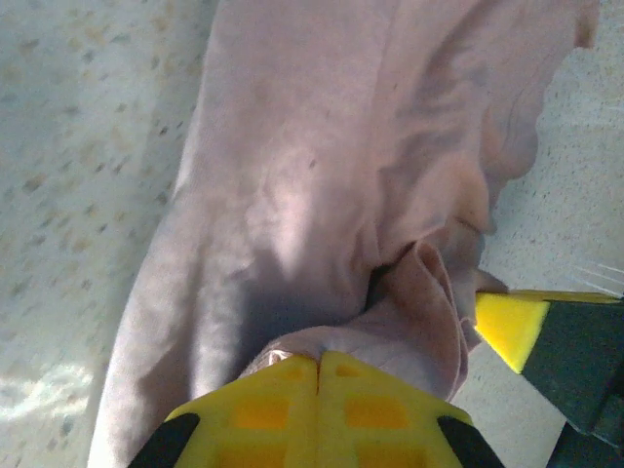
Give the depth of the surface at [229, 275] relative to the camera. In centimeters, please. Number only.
14.7
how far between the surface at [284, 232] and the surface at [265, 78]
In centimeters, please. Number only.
5.9
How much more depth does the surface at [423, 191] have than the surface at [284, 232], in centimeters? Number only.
2.9
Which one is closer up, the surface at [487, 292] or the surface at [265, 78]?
surface at [265, 78]
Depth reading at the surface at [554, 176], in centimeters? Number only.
30.4
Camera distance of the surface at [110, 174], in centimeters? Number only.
11.5
